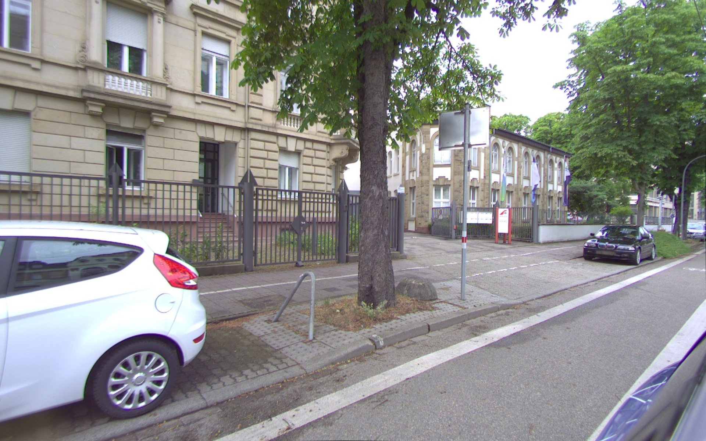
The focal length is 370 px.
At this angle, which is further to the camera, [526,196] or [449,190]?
[526,196]

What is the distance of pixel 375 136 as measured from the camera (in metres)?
5.23

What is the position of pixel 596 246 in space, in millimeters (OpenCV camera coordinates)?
(9287, 1083, 13662)

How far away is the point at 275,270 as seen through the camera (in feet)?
29.0

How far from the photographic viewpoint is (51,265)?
136 inches

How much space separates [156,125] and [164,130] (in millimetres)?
291

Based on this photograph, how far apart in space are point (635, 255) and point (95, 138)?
18.6 m

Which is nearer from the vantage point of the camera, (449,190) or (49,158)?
(49,158)

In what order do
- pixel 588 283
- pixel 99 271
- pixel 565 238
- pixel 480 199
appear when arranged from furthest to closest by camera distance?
pixel 480 199 > pixel 565 238 > pixel 588 283 > pixel 99 271

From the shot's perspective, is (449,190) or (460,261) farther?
(449,190)

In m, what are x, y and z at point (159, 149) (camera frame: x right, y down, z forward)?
(-6.60, -2.25, 12.78)

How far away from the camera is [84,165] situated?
37.4 ft

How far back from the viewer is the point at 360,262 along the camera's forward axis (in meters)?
5.54

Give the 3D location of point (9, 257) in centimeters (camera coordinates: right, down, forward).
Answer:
(-230, 27, 248)

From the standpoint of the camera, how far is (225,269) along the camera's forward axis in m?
8.19

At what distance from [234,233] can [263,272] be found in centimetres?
111

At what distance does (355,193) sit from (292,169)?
79.6 ft

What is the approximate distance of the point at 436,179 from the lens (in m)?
25.7

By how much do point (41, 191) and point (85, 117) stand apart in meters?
2.51

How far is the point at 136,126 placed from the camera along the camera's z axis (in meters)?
12.3

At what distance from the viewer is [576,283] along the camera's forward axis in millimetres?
8818

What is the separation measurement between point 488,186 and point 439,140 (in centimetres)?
2198

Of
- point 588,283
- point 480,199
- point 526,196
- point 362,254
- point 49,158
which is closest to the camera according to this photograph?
point 362,254
